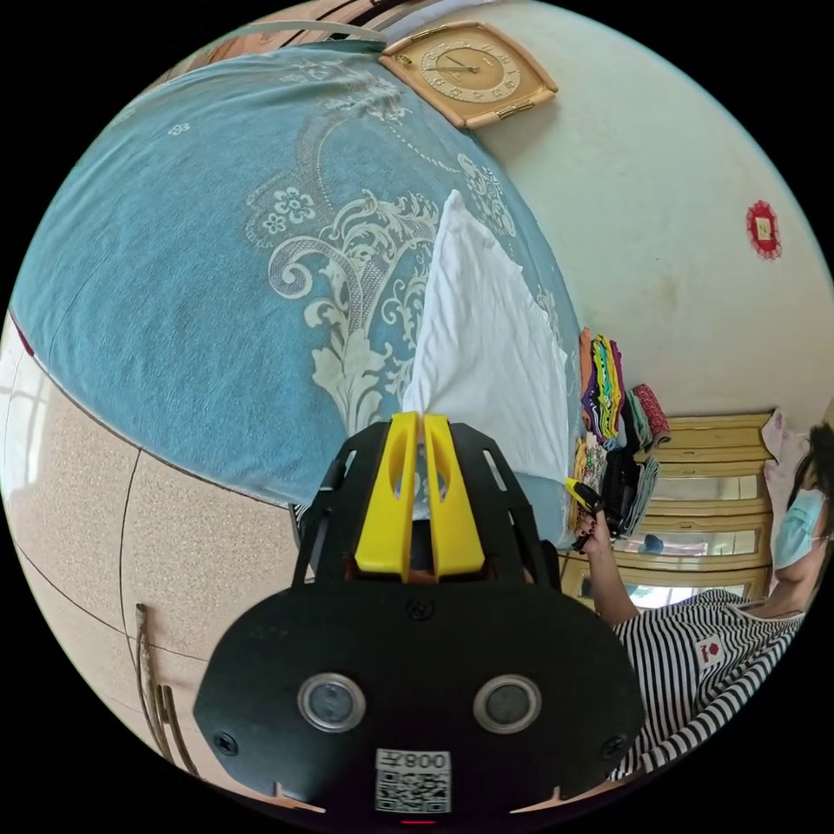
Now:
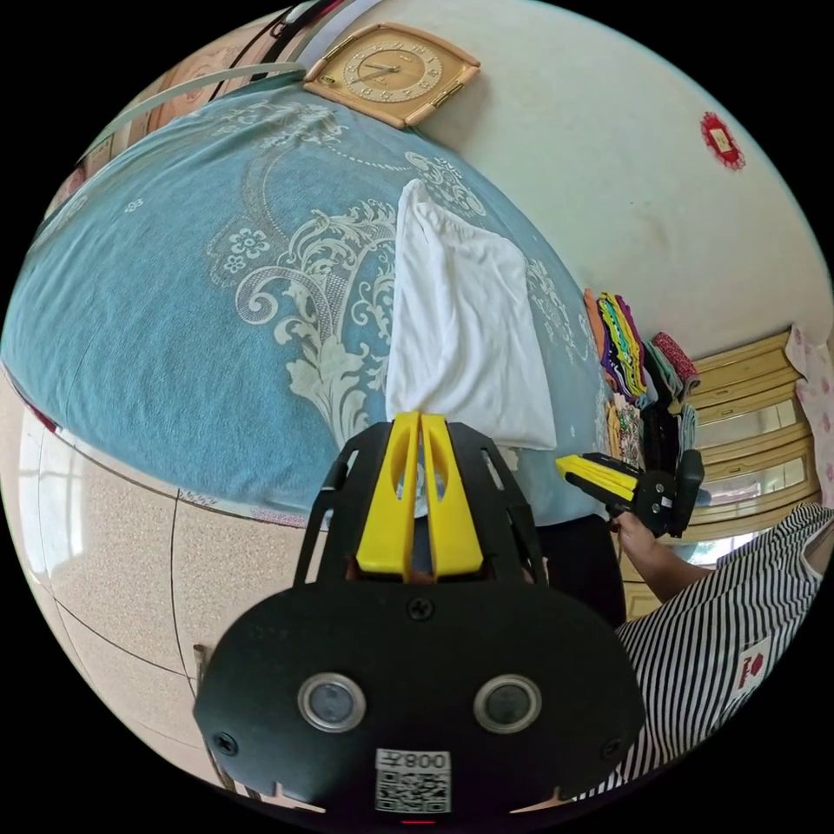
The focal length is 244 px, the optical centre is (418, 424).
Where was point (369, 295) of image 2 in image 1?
[402, 295]
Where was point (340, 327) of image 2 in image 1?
[369, 322]
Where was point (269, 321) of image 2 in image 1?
[301, 297]
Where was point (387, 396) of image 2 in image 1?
[404, 403]
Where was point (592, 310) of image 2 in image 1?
[585, 349]
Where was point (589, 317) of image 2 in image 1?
[581, 355]
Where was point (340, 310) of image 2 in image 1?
[372, 304]
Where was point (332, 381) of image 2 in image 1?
[353, 378]
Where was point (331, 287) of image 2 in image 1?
[368, 277]
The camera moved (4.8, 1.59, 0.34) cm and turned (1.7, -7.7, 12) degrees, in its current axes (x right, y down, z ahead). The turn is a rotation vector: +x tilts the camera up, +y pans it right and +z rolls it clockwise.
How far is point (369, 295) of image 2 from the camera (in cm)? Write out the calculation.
Match in image 1: (402, 295)
Lens distortion: too large to triangulate
Depth by eye ~ 28.9 cm
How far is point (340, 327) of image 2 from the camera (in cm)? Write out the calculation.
Match in image 1: (369, 322)
Lens distortion: small
With the camera's turn undone = (369, 322) rotated by (-1.7, 7.7, -12) degrees = (384, 341)
Shift in x = 384 - 340 = 44 px
Pixels from centre = 384 - 418 = -34 px
Depth = (focal length * move right - pixels from centre * move ahead) / shift = (244 * 4.8 - (-34) * 0.34) / 44 = (1171.2 - (-11.56)) / 44 = 1182.76 / 44 = 26.9 cm
